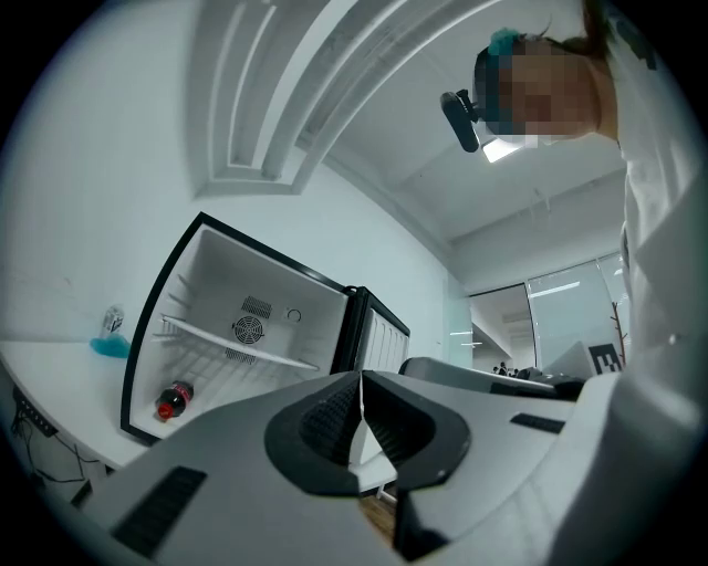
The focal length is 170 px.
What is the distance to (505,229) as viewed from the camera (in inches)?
81.07

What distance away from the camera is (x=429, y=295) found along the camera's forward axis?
1713 mm

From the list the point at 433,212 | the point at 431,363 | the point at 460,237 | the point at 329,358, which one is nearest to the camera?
the point at 431,363

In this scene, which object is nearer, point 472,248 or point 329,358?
point 329,358

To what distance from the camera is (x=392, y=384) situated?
0.085 metres

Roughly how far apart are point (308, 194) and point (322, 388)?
4.302ft

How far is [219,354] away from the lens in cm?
37.2

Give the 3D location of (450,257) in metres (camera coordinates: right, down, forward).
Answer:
(1.628, -0.496, 2.680)

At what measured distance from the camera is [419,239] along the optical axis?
199.4 cm

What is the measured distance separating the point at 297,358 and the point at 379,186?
199.2cm

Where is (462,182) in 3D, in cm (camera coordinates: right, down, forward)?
(132.2, -129.1, 169.9)

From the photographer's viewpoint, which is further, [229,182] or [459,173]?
[459,173]

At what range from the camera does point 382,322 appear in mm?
501

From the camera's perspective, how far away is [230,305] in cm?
42.2

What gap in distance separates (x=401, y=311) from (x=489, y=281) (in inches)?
71.97

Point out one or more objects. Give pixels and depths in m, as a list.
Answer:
- shelf (238, 346): 0.295 m

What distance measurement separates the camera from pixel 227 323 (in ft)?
1.329

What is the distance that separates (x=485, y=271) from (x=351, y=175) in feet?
7.679
